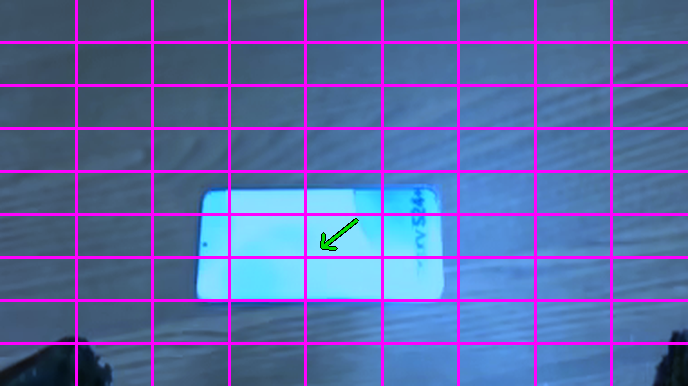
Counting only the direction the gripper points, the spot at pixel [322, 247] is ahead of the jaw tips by twenty-five centimetres.
